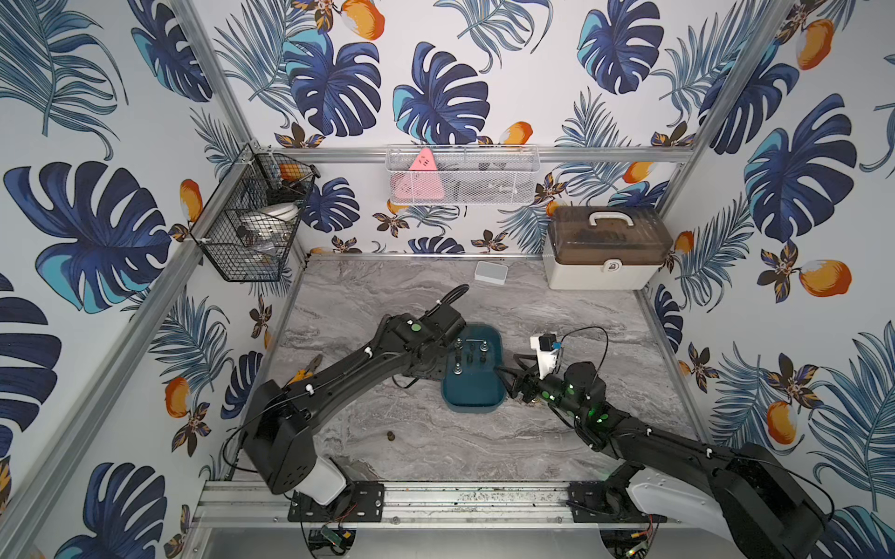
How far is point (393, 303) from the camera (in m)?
1.117
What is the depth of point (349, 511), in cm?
74.2
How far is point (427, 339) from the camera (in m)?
0.559
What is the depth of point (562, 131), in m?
0.918
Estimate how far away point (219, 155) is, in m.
0.840
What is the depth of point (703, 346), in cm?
92.7
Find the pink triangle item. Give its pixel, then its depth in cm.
(423, 181), 93.5 cm
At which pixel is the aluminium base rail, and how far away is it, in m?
(429, 502), 0.773 m
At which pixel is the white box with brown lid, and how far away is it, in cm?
(587, 248), 104.6 cm
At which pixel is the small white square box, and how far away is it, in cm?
(492, 272), 117.4 cm
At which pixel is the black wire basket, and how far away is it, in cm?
(249, 225), 82.6 cm
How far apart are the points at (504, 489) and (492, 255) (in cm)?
77.0
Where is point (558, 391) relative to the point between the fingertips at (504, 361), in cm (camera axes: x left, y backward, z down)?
-9.4, 10.7, 4.2
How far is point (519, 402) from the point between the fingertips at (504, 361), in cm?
16.7
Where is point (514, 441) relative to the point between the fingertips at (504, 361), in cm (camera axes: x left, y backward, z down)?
-3.0, -3.3, 20.2
